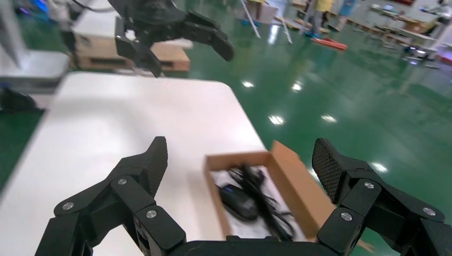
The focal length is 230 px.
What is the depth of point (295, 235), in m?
0.470
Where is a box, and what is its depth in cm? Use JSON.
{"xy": [295, 176], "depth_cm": 54.0}
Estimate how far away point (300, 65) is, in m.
3.384
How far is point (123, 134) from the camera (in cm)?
62.1
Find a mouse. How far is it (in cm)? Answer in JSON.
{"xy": [237, 201], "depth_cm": 48.3}
